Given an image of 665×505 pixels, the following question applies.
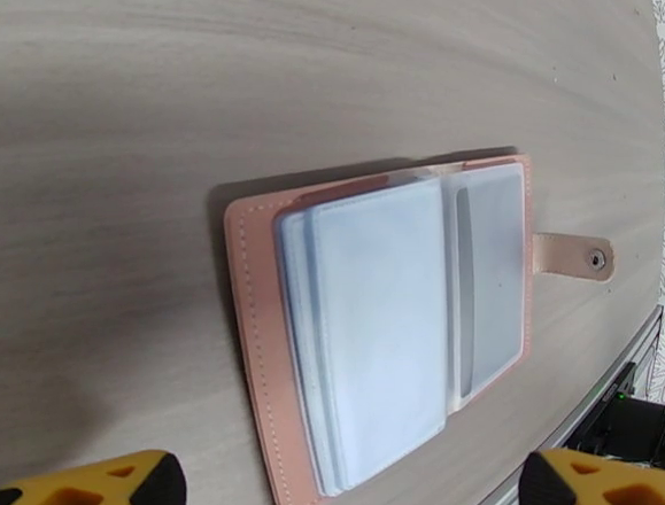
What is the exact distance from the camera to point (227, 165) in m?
0.121

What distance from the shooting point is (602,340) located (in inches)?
14.93

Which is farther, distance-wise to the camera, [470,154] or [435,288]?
[470,154]

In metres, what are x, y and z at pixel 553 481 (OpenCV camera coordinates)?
(0.042, 0.043, 0.076)

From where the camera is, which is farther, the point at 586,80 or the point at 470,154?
the point at 586,80

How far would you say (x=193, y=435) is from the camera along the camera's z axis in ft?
0.394

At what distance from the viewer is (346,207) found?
134 mm

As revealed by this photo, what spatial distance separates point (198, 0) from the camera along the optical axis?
107mm

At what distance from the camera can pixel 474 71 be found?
0.193 meters

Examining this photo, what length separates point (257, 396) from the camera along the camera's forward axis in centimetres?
12.7

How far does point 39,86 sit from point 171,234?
0.159ft

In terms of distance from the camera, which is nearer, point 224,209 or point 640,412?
point 224,209

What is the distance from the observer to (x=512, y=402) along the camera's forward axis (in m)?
0.254

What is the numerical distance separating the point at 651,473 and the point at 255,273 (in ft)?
0.339

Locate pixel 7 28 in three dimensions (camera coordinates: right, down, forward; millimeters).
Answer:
(-71, -49, 76)

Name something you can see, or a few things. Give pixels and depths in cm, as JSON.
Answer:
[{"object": "worktop", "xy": [33, 145], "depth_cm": 8.6}]

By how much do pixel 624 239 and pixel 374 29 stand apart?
0.363 m

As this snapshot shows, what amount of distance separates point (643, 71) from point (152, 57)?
0.556m
